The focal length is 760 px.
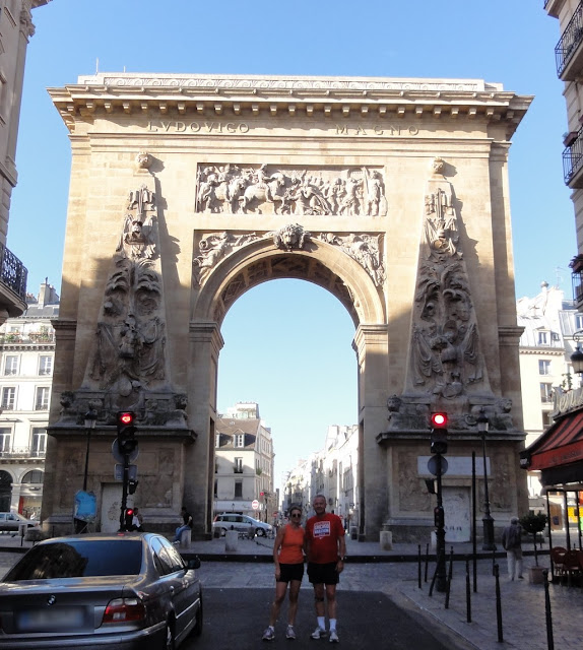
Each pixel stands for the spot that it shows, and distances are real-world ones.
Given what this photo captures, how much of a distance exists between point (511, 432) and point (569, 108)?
1054 centimetres

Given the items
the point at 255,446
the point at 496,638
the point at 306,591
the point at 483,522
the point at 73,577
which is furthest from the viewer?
the point at 255,446

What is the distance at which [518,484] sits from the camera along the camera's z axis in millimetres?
25609

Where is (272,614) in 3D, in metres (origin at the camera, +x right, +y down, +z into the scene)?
(-0.23, 3.49, 9.09)

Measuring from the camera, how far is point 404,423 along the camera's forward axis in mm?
25391

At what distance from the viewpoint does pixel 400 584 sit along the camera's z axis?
15328 millimetres

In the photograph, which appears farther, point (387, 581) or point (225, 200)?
point (225, 200)

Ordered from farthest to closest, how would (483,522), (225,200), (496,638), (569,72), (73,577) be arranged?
(225,200), (483,522), (569,72), (496,638), (73,577)

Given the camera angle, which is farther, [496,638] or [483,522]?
[483,522]

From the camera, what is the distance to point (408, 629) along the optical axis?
10031mm

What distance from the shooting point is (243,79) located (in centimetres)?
2908

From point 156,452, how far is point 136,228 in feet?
26.4

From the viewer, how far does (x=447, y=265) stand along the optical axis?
89.6ft

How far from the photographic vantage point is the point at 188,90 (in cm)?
2806

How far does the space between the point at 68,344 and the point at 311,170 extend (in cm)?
1123

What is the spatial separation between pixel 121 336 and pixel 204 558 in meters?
8.64

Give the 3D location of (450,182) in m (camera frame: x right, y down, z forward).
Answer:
(6.00, -5.39, 28.52)

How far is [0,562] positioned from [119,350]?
8.42 m

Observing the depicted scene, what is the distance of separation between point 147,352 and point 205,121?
9.28m

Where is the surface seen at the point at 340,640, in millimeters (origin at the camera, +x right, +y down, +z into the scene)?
(596, 3815, 9141)

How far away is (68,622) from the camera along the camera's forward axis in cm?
609

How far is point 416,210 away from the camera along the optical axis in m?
28.4
